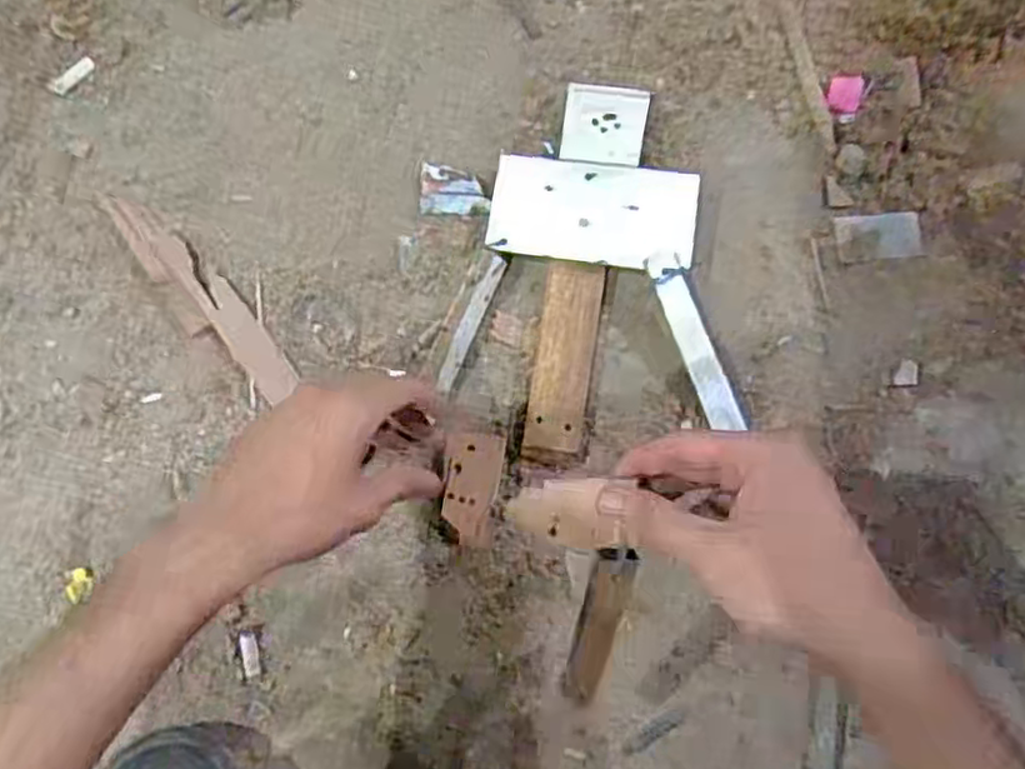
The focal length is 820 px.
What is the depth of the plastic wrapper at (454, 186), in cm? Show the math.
Edge pixels: (418, 200), (490, 200)
Real size ≈ 4.5 cm
Apparent size = 490 - 418 = 72 px
Depth = focal length * real size / apparent size = 820 * 4.5 / 72 = 51.2 cm
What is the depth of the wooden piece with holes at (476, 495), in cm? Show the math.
Edge pixels: (477, 431), (462, 545)
Real size ≈ 7.0 cm
Apparent size = sqrt((477 - 462)^2 + (545 - 431)^2) = 115 px
Depth = focal length * real size / apparent size = 820 * 7.0 / 115 = 49.9 cm
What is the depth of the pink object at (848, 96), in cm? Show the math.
Edge pixels: (825, 93), (865, 93)
Real size ≈ 2.6 cm
Apparent size = 865 - 825 = 40 px
Depth = focal length * real size / apparent size = 820 * 2.6 / 40 = 53.3 cm
